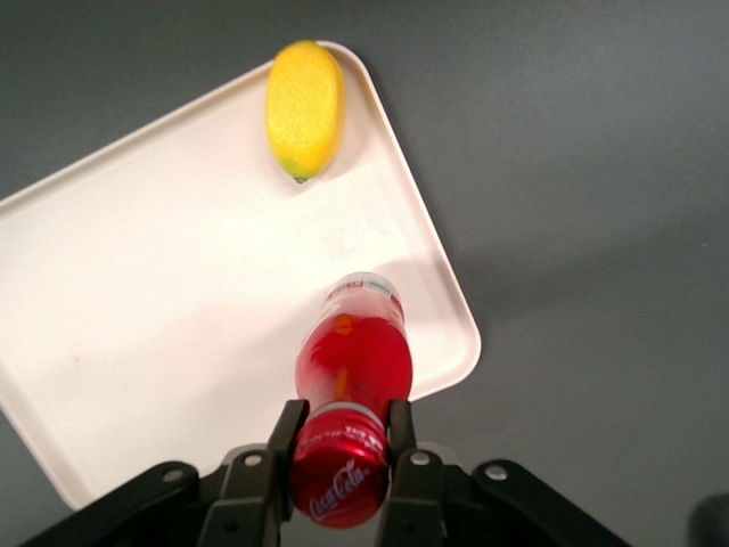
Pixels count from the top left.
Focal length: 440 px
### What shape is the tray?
Rectangular with rounded corners

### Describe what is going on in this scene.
A black gripper has its two fingers on either side of a red Coca-Cola bottle, near the cap. The bottle is over a pale tray, and a yellow lemon rests near the tray's far corner. The tray sits on a plain gray surface.

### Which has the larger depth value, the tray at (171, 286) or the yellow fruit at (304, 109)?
the tray

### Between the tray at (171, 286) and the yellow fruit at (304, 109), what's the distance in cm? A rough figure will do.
approx. 17 cm

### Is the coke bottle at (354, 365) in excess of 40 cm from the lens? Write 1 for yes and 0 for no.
0

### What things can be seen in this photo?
A lemon, a tray, a Coca-Cola bottle and a black gripper on a gray surface.

